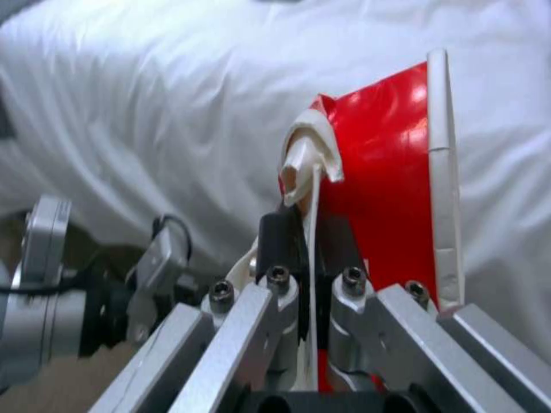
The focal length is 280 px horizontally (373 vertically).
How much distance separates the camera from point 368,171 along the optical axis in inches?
5.12

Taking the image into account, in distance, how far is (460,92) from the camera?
0.905 feet

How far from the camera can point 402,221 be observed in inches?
5.01

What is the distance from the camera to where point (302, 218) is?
12.7 centimetres

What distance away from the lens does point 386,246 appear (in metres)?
0.132

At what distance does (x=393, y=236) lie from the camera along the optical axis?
0.427ft

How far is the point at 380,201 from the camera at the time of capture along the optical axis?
13.0 cm

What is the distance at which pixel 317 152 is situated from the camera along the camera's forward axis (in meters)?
0.124
